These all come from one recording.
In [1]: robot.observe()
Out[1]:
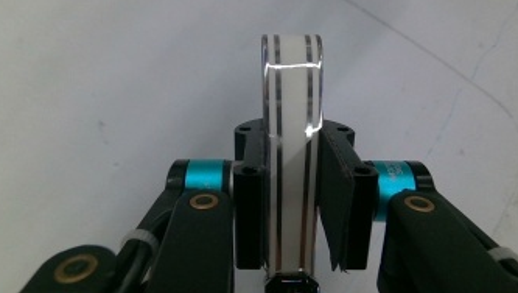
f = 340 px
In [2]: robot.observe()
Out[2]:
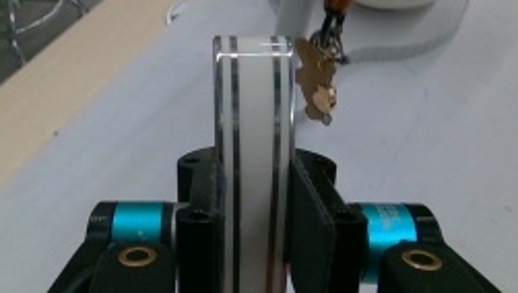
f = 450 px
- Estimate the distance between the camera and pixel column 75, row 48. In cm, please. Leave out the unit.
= 36.9
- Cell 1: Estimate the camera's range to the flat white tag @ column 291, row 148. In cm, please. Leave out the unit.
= 8.5
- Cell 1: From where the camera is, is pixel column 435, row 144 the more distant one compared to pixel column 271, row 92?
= yes
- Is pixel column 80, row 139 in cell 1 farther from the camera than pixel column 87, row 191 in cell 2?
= no
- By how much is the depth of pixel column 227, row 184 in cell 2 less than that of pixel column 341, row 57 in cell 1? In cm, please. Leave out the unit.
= 5.9
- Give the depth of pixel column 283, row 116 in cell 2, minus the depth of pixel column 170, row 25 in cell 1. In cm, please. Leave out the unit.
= -5.8
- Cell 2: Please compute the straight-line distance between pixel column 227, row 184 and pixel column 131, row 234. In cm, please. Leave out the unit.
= 2.0
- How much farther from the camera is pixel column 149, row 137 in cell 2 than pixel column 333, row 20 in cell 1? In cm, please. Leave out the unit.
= 16.2
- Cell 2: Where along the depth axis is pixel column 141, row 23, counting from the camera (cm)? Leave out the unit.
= 39.1
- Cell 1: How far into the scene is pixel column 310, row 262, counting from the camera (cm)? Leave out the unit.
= 8.8
